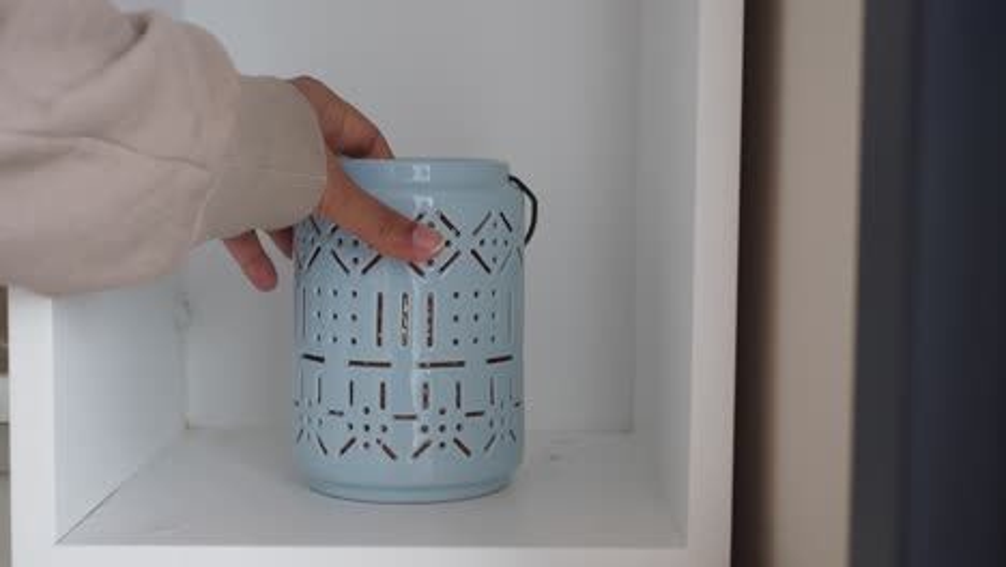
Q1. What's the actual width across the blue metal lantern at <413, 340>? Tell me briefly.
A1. The true width of the blue metal lantern at <413, 340> is 11.5 cm.

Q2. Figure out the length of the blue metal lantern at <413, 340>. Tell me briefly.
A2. Judging from the image, the blue metal lantern at <413, 340> is about 17.5 cm long.

